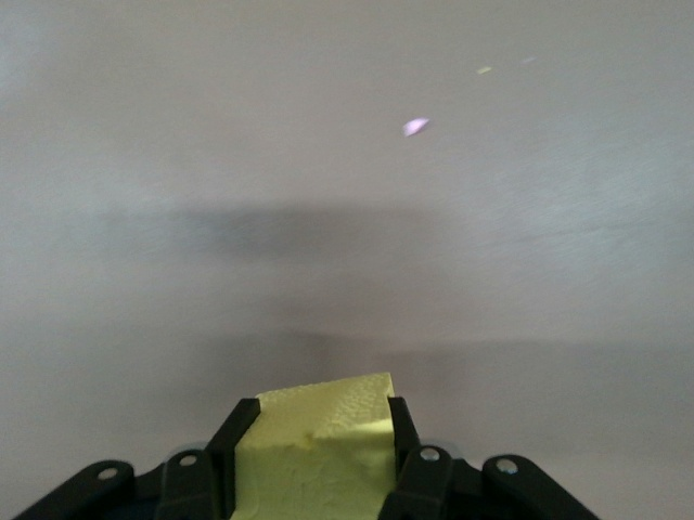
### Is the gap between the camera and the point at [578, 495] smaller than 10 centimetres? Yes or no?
No

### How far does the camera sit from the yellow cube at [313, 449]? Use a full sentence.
The yellow cube at [313, 449] appears at a camera distance of 12.5 centimetres.

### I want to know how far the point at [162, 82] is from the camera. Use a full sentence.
The range from the camera to the point at [162, 82] is 24.8 centimetres.

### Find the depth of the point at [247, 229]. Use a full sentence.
The image puts the point at [247, 229] at a depth of 24.9 centimetres.

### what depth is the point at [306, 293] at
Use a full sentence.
The image puts the point at [306, 293] at a depth of 24.8 centimetres.

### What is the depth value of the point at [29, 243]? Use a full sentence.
The scene depth at the point at [29, 243] is 27.4 centimetres.

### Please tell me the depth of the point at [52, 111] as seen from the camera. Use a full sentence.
In this image, the depth of the point at [52, 111] is roughly 26.2 centimetres.

